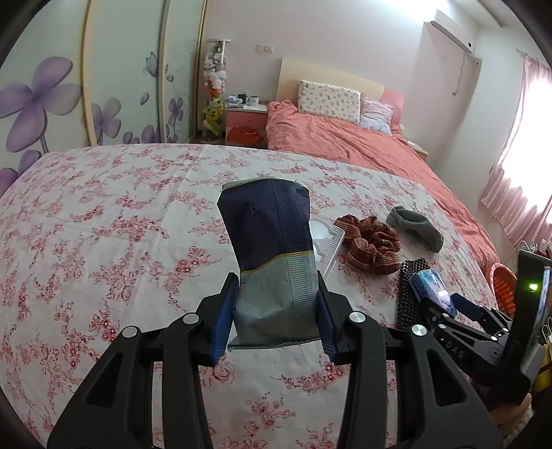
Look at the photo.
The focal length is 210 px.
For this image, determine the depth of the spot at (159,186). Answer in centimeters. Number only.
28.9
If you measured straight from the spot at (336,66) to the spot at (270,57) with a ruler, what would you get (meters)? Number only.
0.717
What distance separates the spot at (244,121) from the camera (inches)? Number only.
73.3
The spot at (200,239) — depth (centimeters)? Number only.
22.9
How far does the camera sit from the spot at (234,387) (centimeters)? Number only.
12.5
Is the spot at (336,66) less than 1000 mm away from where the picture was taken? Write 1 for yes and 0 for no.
0
